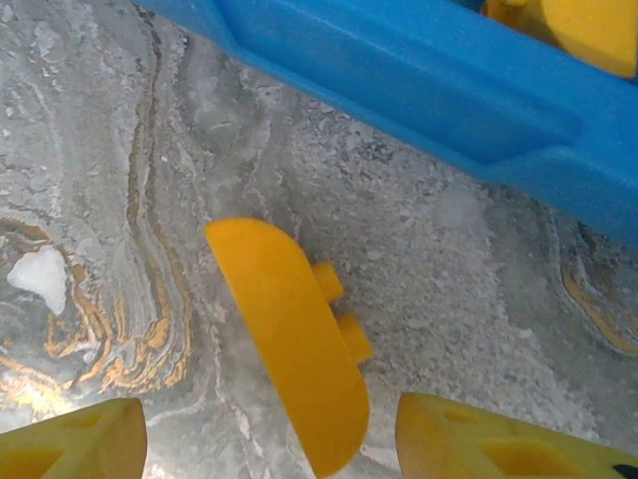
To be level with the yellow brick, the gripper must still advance 15 millimetres.
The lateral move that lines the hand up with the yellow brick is 4 millimetres right.
